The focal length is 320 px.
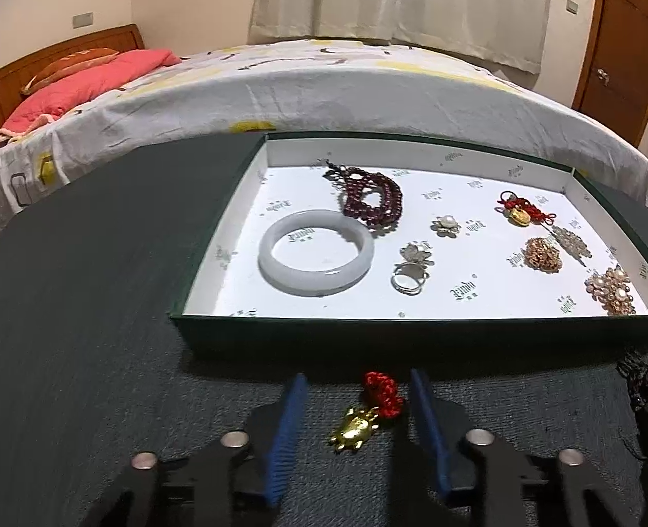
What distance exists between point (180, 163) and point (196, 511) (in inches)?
14.90

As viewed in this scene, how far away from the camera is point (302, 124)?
0.454 meters

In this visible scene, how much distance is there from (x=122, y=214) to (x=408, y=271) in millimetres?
265

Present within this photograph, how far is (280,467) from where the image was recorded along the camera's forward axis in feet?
0.227

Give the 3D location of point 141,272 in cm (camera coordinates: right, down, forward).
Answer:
(-12.7, 0.3, 19.2)

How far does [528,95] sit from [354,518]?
2.076 feet

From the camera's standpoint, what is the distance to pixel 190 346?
0.429 feet

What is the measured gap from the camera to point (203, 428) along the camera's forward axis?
0.115 meters

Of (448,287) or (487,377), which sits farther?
(448,287)

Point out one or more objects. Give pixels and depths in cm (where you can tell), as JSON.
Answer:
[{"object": "dark red bead bracelet", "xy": [372, 198]}, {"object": "box", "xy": [431, 337], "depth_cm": 11.6}, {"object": "wooden door", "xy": [626, 44]}, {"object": "white bangle", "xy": [317, 260]}, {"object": "red knotted cord", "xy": [382, 393]}, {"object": "gold turtle charm", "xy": [353, 429], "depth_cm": 11.0}]

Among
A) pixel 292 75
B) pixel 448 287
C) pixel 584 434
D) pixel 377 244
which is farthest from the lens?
pixel 292 75

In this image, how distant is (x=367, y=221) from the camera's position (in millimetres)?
209

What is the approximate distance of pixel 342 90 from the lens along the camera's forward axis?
430 millimetres

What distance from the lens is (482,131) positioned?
422 mm

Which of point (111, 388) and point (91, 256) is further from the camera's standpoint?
point (91, 256)

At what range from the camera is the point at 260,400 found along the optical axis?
12.5 centimetres

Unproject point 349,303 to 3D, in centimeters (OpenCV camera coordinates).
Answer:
(1.3, 2.1, 16.3)

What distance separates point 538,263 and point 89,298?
0.313 metres
